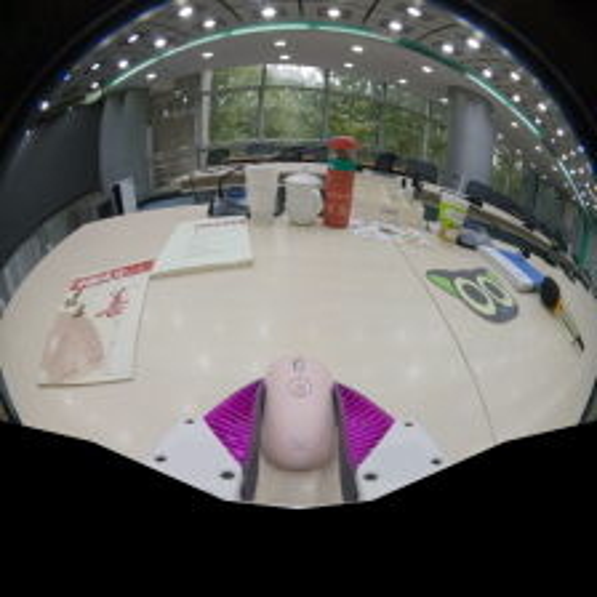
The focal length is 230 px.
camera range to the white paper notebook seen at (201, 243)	418 mm
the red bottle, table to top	206 mm
